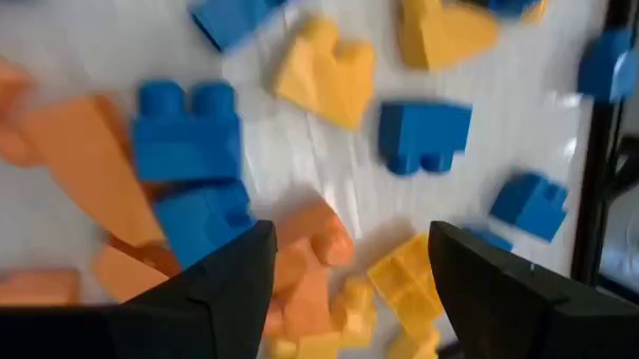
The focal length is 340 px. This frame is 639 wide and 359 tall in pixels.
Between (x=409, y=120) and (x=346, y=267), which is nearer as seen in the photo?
(x=409, y=120)

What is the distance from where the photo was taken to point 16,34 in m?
0.193

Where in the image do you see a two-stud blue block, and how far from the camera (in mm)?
(186, 131), 211 mm

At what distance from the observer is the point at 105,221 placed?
21.1 cm

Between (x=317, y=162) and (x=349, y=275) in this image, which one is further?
(x=349, y=275)

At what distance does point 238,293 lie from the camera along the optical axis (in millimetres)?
70

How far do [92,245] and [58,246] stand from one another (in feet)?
0.066

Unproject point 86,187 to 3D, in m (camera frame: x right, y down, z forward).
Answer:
(-0.137, 0.005, 0.200)

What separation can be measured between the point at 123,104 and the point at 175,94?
0.136 ft

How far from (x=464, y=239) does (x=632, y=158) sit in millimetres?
413

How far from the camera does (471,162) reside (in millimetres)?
327

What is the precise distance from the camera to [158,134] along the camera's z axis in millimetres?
206

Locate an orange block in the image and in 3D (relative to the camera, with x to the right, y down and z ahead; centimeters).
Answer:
(305, 252), at (-1.0, 5.5, 25.9)

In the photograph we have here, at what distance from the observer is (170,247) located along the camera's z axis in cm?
23.8

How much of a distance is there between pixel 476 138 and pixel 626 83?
149mm

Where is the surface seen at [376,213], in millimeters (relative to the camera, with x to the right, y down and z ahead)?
(52, 31, 310)

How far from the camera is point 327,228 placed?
0.257 meters

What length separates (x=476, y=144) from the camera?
0.323 metres

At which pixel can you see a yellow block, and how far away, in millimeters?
(326,70), 225 millimeters

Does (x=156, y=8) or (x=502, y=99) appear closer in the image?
(x=156, y=8)
